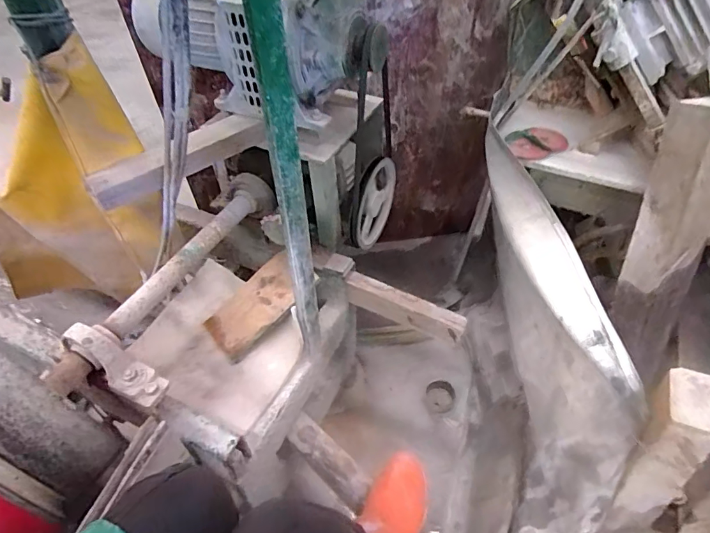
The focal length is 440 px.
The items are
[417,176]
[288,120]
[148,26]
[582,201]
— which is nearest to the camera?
[288,120]

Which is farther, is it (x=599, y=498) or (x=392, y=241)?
(x=392, y=241)

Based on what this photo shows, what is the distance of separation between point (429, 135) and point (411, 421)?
0.87 meters

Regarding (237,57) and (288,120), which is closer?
(288,120)

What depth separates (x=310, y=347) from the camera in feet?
2.90

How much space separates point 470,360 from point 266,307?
687mm

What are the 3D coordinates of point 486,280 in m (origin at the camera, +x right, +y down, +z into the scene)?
(0.445, 0.049, 1.502)

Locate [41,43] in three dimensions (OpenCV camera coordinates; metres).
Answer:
(-0.458, -0.325, 0.646)

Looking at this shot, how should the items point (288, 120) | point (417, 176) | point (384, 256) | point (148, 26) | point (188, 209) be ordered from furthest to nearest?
1. point (384, 256)
2. point (417, 176)
3. point (188, 209)
4. point (148, 26)
5. point (288, 120)

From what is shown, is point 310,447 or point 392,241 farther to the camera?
point 392,241

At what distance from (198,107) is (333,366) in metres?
0.76

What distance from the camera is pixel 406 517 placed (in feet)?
2.42

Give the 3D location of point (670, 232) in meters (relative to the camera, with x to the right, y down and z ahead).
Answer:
(0.523, -0.057, 0.734)

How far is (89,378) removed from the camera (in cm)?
67.4

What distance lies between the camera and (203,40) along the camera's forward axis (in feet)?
2.66

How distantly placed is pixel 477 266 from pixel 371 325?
0.43 metres

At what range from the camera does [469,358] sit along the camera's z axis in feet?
4.33

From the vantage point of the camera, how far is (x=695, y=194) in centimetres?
69.7

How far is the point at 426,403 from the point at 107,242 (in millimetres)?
931

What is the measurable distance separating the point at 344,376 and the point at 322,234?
0.48 metres

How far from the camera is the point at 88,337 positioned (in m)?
0.65

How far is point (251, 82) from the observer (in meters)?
0.80

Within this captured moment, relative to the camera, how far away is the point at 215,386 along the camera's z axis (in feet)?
2.85
